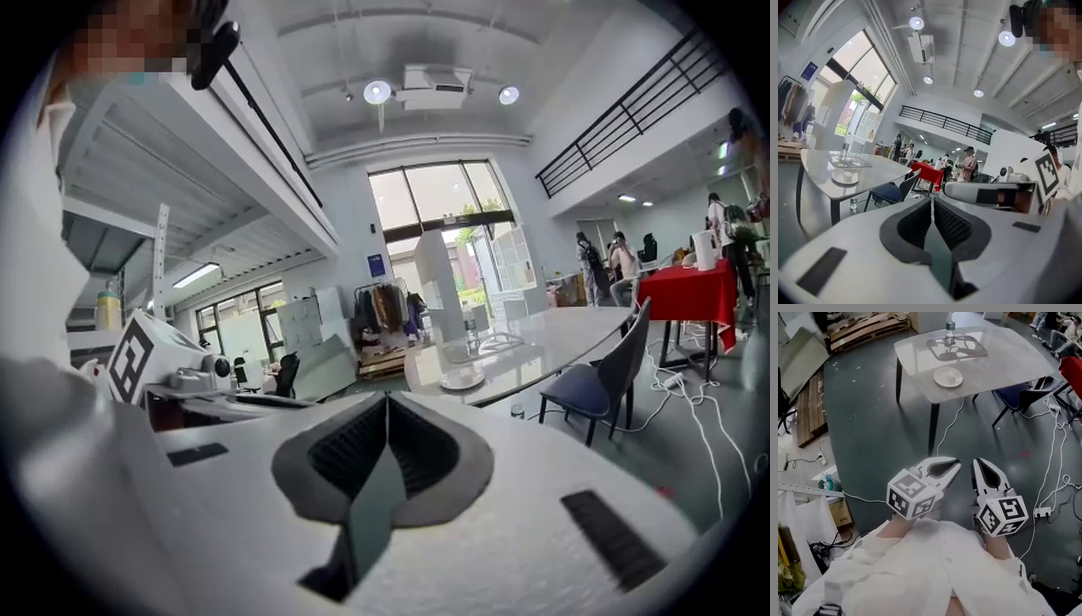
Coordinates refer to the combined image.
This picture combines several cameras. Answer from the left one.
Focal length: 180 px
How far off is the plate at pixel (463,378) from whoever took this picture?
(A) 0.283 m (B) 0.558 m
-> B
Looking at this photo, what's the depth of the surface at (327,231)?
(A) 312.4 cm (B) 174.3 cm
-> A
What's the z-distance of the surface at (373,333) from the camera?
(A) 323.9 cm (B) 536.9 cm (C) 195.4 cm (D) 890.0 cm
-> A
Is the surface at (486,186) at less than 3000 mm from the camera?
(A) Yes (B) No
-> B
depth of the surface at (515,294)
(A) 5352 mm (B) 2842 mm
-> B
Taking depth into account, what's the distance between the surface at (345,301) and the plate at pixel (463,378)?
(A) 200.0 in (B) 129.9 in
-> B
